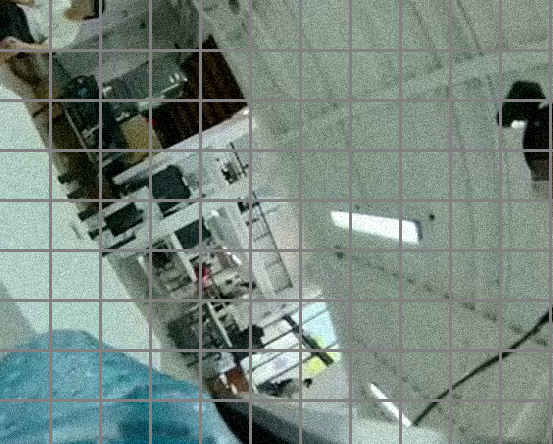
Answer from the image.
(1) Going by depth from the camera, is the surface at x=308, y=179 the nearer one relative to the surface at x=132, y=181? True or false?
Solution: False.
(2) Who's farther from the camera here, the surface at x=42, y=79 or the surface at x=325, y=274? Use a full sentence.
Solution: In terms of distance to the camera, between the surface at x=42, y=79 and the surface at x=325, y=274 the larger belongs to the surface at x=325, y=274.
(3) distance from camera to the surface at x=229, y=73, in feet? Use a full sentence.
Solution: The scene depth at the surface at x=229, y=73 is 11.9 ft.
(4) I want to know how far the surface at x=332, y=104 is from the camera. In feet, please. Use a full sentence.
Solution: The camera's distance to the surface at x=332, y=104 comes out to 8.5 ft.
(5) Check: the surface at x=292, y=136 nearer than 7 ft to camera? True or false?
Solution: False.
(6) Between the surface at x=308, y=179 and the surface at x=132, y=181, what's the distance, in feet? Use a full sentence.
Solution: distance from the surface at x=308, y=179 to the surface at x=132, y=181 is roughly 7.7 ft
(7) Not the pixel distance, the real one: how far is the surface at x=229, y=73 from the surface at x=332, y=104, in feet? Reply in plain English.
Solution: Straight-line distance, the surface at x=229, y=73 to the surface at x=332, y=104: 6.1 ft.
